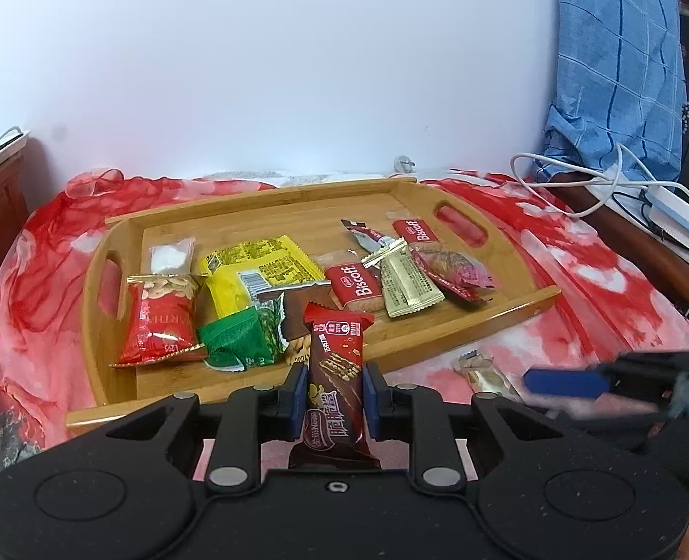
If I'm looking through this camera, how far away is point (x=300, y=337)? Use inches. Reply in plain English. That's 9.1 inches.
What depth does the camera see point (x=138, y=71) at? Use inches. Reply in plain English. Maybe 16.5 inches.
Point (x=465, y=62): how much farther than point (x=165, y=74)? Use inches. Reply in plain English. It's 3.7 inches farther away.
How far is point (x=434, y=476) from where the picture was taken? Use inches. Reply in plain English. Somewhere near 2.4 inches.
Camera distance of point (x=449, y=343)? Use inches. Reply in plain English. Close to 9.6 inches.
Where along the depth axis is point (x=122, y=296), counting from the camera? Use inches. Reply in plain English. That's 9.8 inches.
